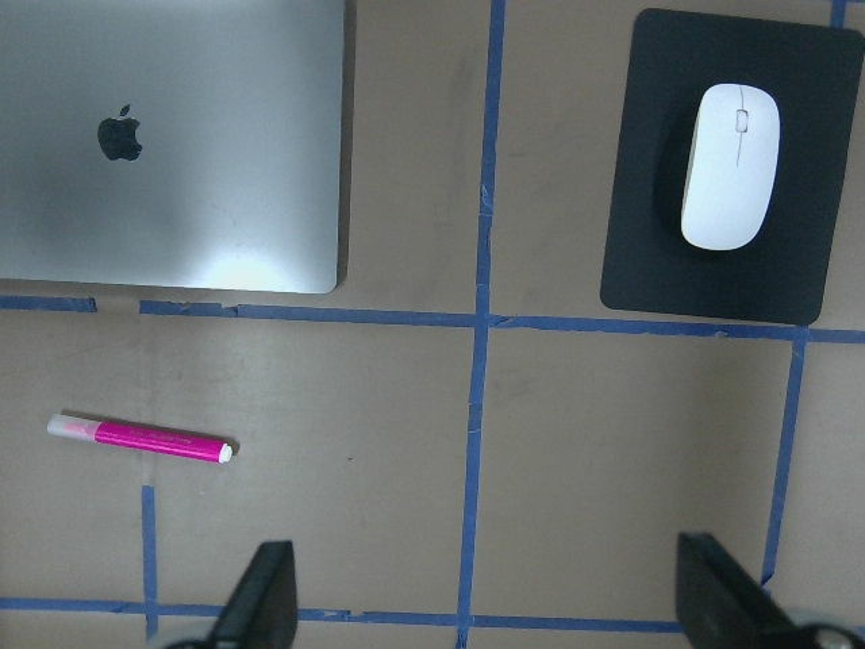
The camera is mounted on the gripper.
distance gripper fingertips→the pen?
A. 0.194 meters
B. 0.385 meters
B
